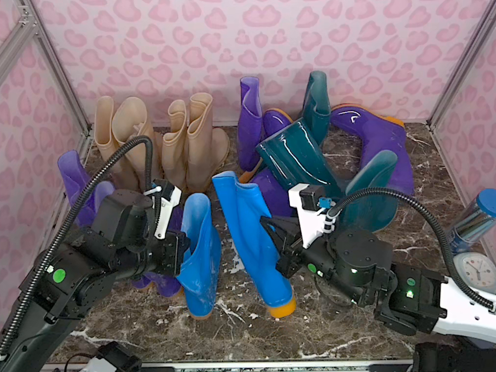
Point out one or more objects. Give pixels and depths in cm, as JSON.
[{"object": "purple rain boot lying", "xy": [255, 127], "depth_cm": 90.7}, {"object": "aluminium corner frame post", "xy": [29, 27], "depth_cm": 91.5}, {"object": "blue capped clear bottle", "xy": [489, 206], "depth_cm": 78.9}]
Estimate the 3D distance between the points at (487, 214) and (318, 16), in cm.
62.9
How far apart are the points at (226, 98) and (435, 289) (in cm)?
84.9
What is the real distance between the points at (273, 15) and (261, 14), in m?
0.033
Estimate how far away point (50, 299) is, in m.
0.415
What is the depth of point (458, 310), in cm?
46.9
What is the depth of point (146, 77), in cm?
112.5
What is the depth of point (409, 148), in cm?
117.1
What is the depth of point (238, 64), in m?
1.099
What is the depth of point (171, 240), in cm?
57.2
